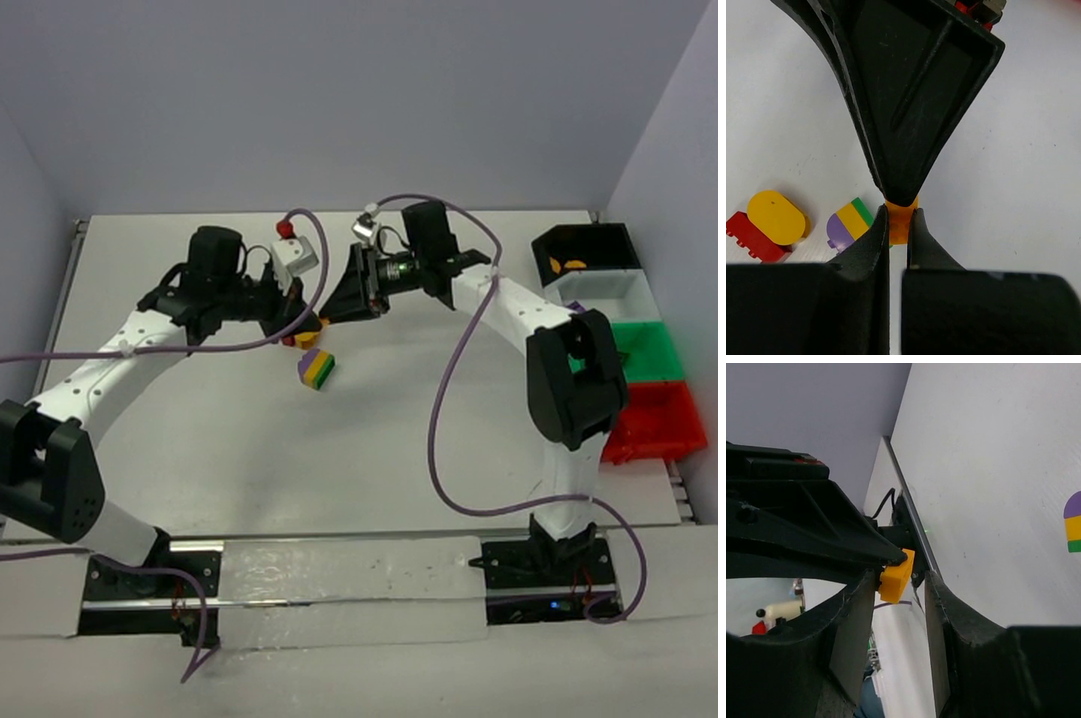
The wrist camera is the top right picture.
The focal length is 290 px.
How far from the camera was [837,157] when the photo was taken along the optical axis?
34.7 cm

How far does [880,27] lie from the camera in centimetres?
11.1

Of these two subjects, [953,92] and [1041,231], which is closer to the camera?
[953,92]

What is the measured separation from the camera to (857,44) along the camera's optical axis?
0.112m

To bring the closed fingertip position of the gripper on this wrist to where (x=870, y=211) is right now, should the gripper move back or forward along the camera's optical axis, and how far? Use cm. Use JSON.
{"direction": "forward", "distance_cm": 18.9}

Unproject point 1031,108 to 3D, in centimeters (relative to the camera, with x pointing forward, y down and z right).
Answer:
(39.6, -9.7, 17.8)

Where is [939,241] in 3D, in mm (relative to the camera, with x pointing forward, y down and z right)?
(340, 75, 42)

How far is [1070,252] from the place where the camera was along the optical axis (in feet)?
1.170

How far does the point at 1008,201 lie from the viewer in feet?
1.187

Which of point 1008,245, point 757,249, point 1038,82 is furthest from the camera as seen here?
point 1038,82

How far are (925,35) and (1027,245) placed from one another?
31.1 centimetres

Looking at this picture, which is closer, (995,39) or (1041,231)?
(995,39)

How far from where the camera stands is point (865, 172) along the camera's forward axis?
0.347 m

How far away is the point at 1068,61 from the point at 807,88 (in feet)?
1.234

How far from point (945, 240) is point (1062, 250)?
154 millimetres

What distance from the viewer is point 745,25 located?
37.0 centimetres

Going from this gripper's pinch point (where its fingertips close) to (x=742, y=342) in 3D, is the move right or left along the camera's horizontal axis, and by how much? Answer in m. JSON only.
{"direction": "left", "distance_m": 0.016}

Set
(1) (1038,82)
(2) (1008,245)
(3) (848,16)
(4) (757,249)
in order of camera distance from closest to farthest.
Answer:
(3) (848,16)
(4) (757,249)
(2) (1008,245)
(1) (1038,82)

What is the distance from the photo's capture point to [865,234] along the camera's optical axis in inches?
4.14

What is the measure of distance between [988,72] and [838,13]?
6.0 cm

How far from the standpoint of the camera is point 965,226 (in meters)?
0.348

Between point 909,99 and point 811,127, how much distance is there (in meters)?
0.260

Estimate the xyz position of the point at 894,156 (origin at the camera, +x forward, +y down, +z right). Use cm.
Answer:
(12.4, -0.9, -0.4)

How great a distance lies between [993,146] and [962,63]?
273 mm

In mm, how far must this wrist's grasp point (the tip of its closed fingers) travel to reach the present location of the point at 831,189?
206

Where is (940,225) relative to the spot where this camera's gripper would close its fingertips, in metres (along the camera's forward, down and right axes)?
(0.195, 0.038, 0.045)

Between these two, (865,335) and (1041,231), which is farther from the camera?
(1041,231)
